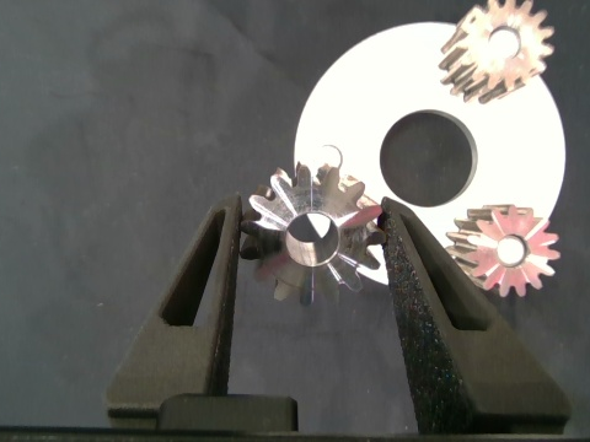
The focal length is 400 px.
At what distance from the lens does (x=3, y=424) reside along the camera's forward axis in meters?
0.22

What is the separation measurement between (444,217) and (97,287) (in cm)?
19.2

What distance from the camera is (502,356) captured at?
0.239ft

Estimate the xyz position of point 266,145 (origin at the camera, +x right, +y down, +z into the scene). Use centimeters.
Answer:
(-1.6, -4.1, 21.5)

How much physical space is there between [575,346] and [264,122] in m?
0.21

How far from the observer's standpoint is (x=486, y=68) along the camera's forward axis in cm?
17.9

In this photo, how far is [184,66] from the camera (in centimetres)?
21.2

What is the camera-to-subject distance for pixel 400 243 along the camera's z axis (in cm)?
10.4

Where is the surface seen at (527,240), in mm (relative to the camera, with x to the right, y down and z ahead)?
(105, 9, 184)

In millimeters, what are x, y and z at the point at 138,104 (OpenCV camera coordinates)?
(-86, -63, 213)

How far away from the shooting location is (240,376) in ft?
0.73

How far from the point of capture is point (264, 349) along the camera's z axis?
222 millimetres

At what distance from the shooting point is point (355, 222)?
11.6cm

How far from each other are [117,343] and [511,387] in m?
0.21

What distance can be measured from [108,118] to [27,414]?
177 millimetres

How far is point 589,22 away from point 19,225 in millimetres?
328

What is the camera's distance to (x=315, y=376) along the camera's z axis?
0.22 metres

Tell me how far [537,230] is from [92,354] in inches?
9.37
